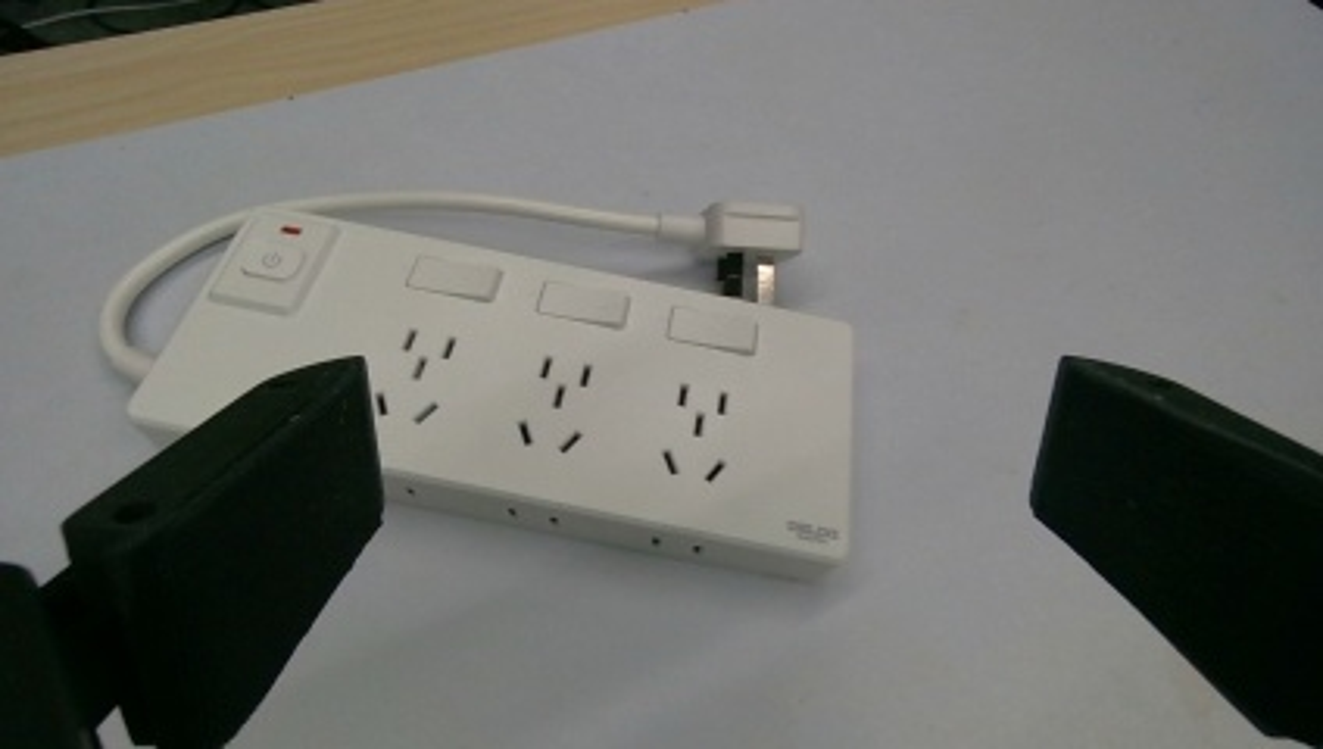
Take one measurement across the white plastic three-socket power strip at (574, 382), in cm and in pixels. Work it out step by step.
Real size ≈ 23.5 cm
Opposite edges: (118, 368), (851, 392)
Size in pixels = √((851 − 118)² + (392 − 368)²) = 733 px
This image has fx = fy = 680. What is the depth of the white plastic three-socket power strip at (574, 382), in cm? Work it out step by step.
Distance = focal length × real size / size in pixels = 680 × 23.5 / 733 = 21.8 cm
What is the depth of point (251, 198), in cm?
26.5
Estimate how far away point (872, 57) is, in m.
0.351
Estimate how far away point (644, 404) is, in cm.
21.0
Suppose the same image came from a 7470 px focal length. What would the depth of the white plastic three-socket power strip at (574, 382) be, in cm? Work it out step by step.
Distance = focal length × real size / size in pixels = 7470 × 23.5 / 733 = 239.5 cm
